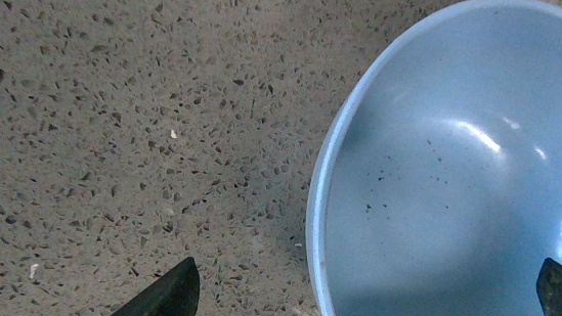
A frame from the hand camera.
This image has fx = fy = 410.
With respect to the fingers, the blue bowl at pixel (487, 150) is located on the right.
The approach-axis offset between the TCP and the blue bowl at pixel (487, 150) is 0.09 metres.
